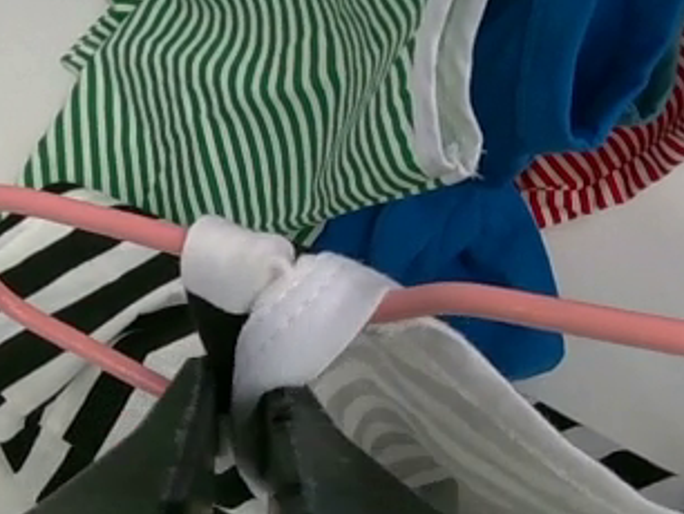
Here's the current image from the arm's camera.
**Question:** Which one is deeper in the image, the point at 90,103 or the point at 128,448?
**Answer:** the point at 90,103

**Question:** Give me the range from the camera to the point at 340,443.
**Answer:** 106 mm

**Question:** What's the 3D distance the point at 162,54 to the point at 555,220?
**Answer:** 246 mm

**Question:** What distance separates the point at 609,401 from the camera?
**Answer:** 509 mm

**Question:** the depth at the point at 555,220?
**Answer:** 527 mm

**Question:** The point at 475,461 or the point at 162,54: which one is farther away from the camera?
**Answer:** the point at 162,54

**Question:** Work out how far the point at 128,448 is from the point at 609,401.
**Answer:** 447 mm

